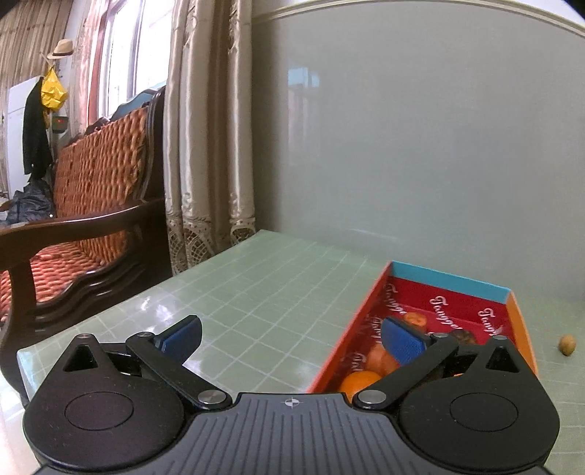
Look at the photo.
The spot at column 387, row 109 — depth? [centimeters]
Estimated at 42.9 centimeters.
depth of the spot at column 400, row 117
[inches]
Somewhere near 16.6 inches.
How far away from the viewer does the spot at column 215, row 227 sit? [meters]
About 0.611 meters.
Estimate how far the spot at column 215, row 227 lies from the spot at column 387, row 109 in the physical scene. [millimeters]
Approximately 443 millimeters.
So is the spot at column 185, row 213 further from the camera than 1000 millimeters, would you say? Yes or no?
no
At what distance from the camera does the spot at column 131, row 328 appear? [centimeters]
Roughly 26.4 centimeters.
